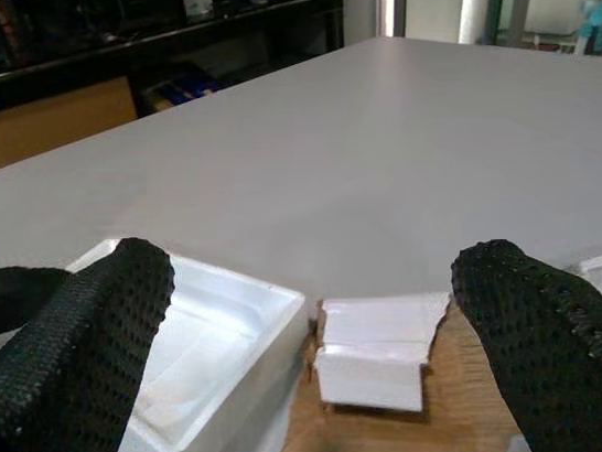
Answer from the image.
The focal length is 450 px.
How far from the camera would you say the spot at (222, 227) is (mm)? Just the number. 330
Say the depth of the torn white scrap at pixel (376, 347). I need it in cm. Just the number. 20.4
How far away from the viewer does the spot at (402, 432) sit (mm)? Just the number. 180
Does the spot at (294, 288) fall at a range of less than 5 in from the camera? no
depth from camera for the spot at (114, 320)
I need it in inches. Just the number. 2.9
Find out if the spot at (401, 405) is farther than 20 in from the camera no
